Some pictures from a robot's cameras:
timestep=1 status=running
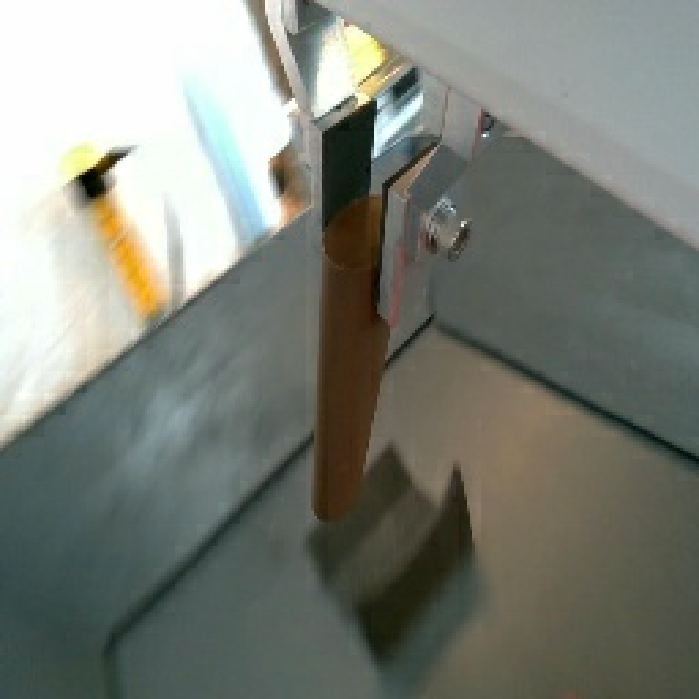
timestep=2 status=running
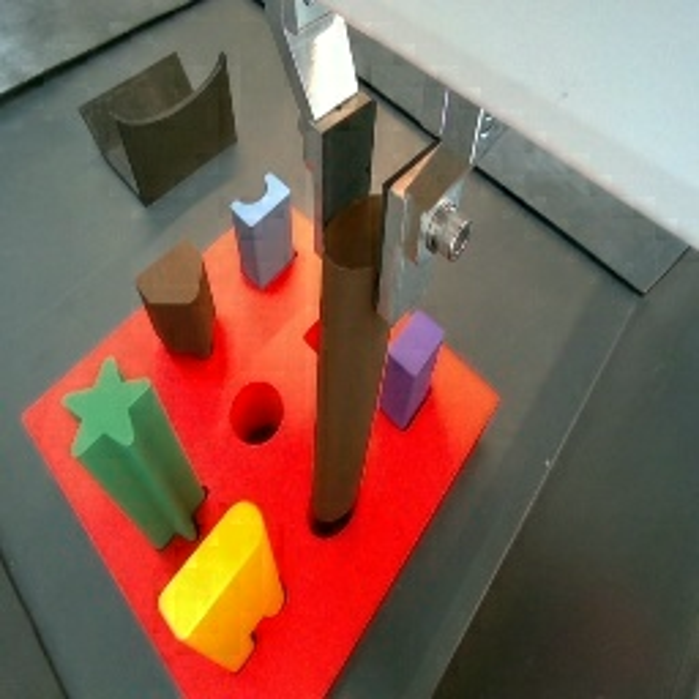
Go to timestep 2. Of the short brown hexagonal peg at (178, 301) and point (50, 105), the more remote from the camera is point (50, 105).
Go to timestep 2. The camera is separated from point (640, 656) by 16.6 cm.
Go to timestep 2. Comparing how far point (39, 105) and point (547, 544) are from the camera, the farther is point (39, 105).
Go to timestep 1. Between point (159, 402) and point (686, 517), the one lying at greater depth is point (159, 402).
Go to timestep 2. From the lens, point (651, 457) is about 23.9 cm away.
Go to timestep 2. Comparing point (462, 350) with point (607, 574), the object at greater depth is point (462, 350).
